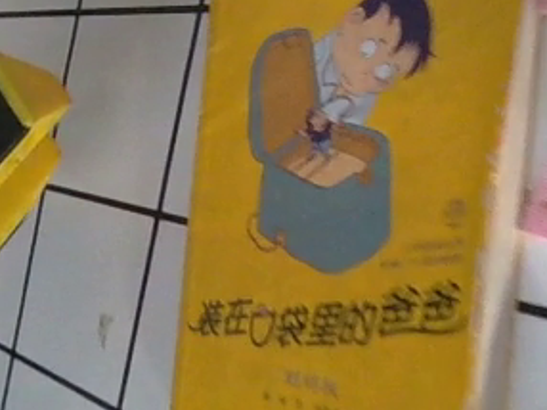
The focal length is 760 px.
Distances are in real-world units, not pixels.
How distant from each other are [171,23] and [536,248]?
0.693 feet

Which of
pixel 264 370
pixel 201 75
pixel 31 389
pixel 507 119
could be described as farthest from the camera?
pixel 31 389

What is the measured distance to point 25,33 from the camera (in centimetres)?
45.9

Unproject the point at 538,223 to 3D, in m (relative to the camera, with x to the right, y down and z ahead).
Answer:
(0.085, 0.006, 0.252)

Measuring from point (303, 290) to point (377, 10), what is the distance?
0.347 ft

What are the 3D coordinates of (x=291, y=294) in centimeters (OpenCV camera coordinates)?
(0.6, 3.4, 28.9)

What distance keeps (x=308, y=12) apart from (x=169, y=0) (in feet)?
0.340

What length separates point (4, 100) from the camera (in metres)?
0.258

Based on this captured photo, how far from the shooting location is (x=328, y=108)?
0.291 meters

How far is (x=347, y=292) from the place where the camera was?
273 millimetres

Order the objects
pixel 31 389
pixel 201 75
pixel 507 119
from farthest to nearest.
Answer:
pixel 31 389, pixel 201 75, pixel 507 119

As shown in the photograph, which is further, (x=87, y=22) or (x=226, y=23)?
(x=87, y=22)

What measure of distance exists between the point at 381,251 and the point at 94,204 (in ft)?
0.613

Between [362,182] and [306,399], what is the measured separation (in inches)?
3.21

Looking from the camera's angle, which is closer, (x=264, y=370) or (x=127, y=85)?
(x=264, y=370)

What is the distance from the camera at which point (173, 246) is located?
0.355 metres

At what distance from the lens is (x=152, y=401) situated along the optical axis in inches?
13.81

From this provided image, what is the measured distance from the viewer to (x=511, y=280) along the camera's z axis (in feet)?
0.834

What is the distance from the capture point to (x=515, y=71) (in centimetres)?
24.8

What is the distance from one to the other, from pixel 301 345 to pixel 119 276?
0.131m

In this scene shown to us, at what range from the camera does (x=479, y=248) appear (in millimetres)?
243

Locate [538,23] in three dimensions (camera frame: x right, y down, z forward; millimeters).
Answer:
(87, -59, 262)

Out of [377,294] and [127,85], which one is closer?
[377,294]
